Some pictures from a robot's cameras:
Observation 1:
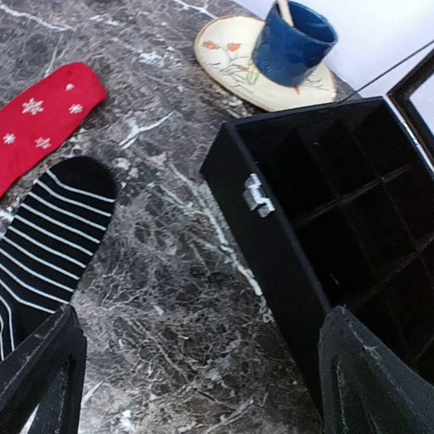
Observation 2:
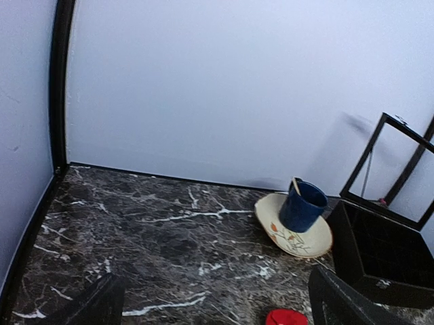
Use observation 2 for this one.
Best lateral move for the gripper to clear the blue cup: left.
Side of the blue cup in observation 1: right.
